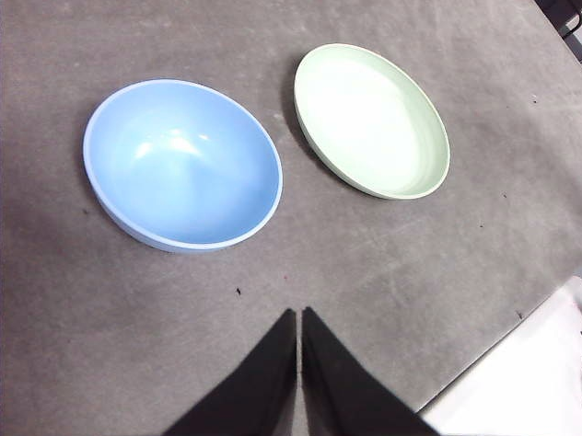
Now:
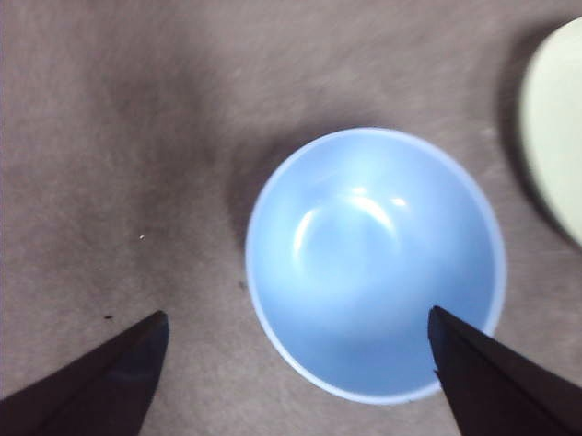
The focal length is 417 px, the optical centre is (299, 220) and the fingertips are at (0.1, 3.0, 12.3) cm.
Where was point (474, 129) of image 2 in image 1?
[267, 114]
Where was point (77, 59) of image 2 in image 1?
out of view
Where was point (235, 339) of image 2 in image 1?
[81, 252]
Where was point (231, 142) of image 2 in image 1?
[73, 110]
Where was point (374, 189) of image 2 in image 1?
[188, 129]
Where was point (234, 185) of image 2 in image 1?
[76, 139]
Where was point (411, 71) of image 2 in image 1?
[217, 74]
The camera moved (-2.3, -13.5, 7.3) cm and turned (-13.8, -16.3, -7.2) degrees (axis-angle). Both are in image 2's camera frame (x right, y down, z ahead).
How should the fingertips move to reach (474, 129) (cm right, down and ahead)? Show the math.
In image 1: (267, 114)
Lens distortion: small
With the camera's turn undone = (267, 114) rotated by (13.8, 16.3, 7.2) degrees = (413, -3)
Shift in y = -3 - 129 = -132 px
Pixels from centre = -3 - 220 = -223 px
Depth = (focal length * move down - pixels from centre * move ahead) / shift = (417 * (-13.5) - (-223) * 7.3) / (-132) = (-5629.5 - (-1627.9)) / (-132) = -4001.6 / (-132) = 30.3 cm
Right of the camera = (x - centre x) * depth / focal length = (474 - 299) * 30.3 / 417 = 12.7 cm
Down from the camera = (y - centre y) * depth / focal length = (129 - 220) * 30.3 / 417 = -6.6 cm
From the fingertips = (right, down, depth) - fingertips = (12.7, -6.6, 30.3) - (0.1, 3.0, 12.3) = (12.6, -9.6, 18.0) cm
Is that point where the fingertips would close? no
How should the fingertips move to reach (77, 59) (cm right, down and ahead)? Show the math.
In image 1: out of view, so can't triangulate
Depth: about 24.8 cm
Right of the camera = (x - centre x) * depth / focal length = (77 - 299) * 24.8 / 417 = -13.2 cm
Down from the camera = (y - centre y) * depth / focal length = (59 - 220) * 24.8 / 417 = -9.6 cm
From the fingertips = (right, down, depth) - fingertips = (-13.2, -9.6, 24.8) - (0.1, 3.0, 12.3) = (-13.3, -12.6, 12.5) cm
Is that point where the fingertips would close? no
